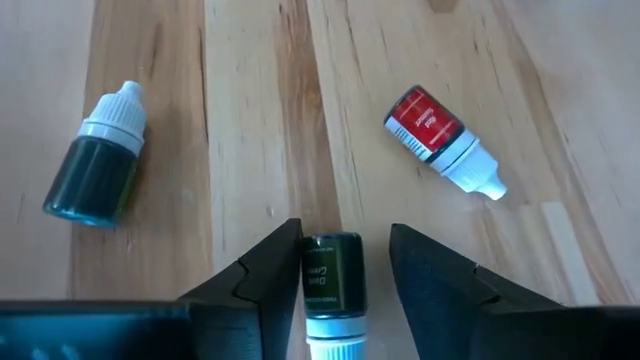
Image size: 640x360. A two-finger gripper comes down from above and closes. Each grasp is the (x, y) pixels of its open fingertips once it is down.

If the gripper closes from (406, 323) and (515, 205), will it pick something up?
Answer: No

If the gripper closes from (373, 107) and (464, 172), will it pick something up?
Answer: No

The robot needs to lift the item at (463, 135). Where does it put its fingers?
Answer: [[405, 193], [469, 125]]

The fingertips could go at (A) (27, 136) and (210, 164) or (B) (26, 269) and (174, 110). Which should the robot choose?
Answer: A

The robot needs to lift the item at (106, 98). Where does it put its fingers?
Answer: [[59, 146], [175, 166]]

